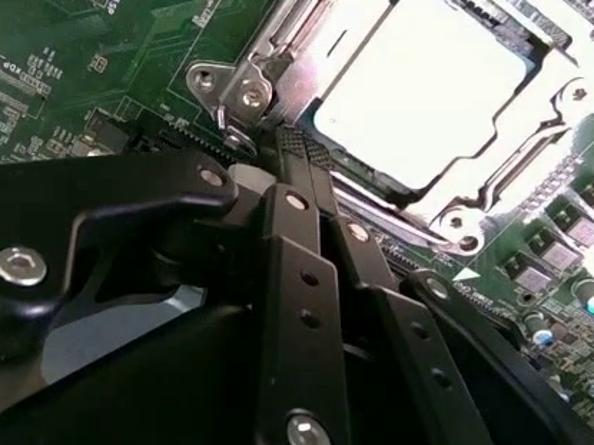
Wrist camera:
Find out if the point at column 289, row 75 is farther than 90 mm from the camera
yes
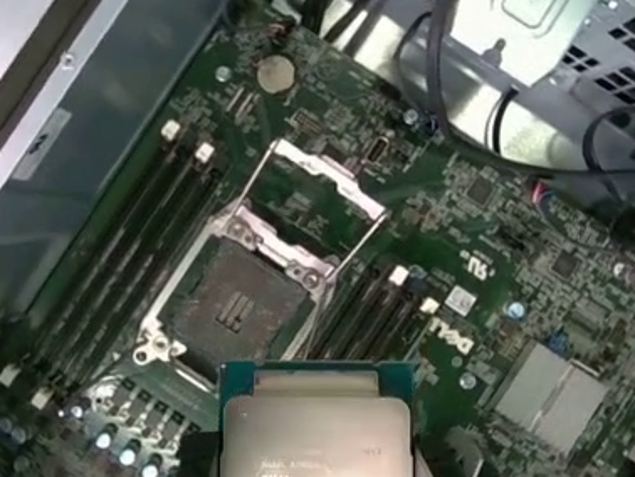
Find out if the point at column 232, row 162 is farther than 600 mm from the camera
no
